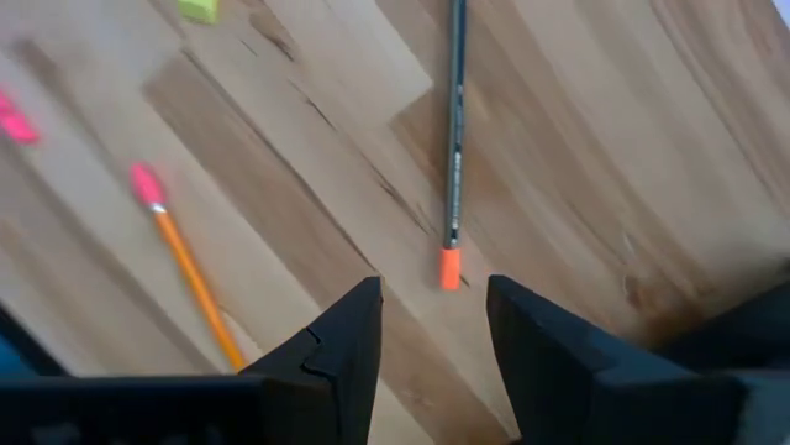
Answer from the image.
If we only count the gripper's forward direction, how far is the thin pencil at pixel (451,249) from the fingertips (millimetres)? Still 108 mm.
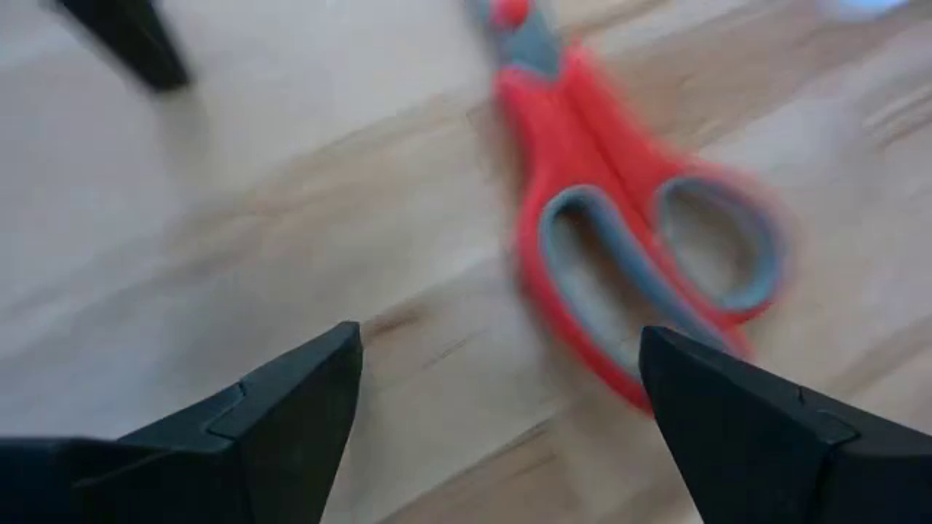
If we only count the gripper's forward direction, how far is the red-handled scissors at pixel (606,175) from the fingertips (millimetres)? Still 24 mm.
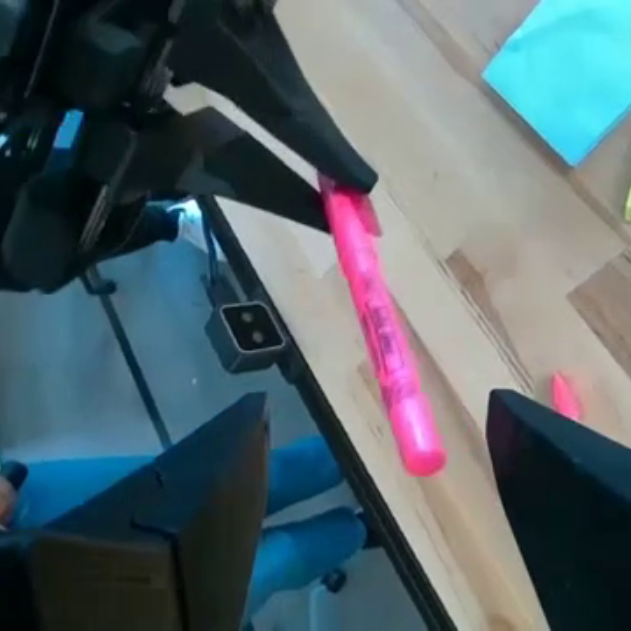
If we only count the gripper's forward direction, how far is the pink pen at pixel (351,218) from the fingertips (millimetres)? Still 65 mm.
